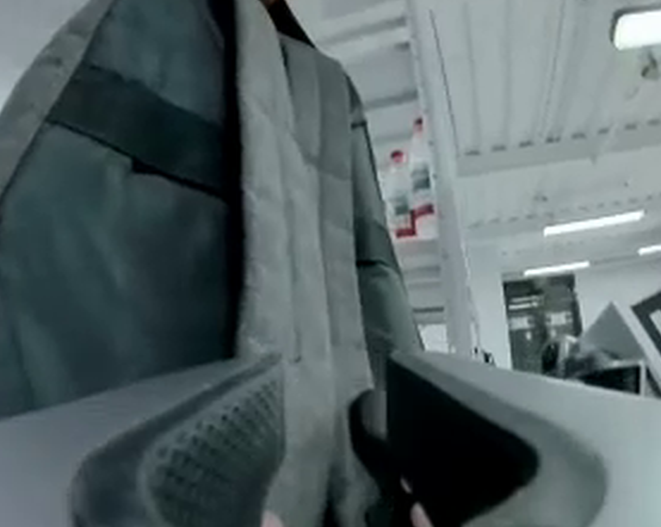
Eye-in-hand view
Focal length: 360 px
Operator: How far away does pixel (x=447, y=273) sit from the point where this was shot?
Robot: roughly 0.45 m
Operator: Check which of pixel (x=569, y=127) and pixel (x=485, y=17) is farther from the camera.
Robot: pixel (x=569, y=127)
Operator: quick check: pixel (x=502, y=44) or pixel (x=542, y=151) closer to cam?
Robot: pixel (x=502, y=44)
